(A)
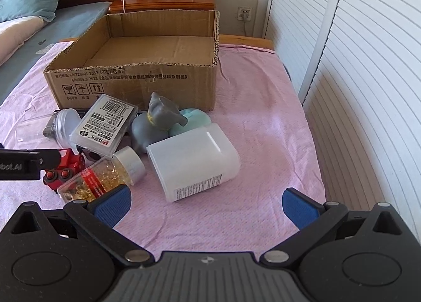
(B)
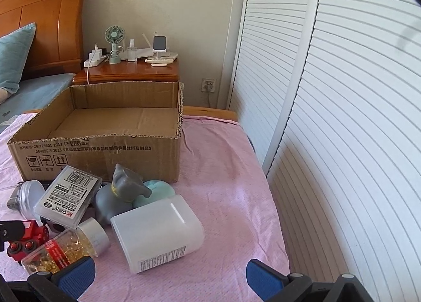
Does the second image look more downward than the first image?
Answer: No
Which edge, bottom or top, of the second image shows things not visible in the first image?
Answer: Top
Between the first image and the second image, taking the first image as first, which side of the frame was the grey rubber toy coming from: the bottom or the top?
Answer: The top
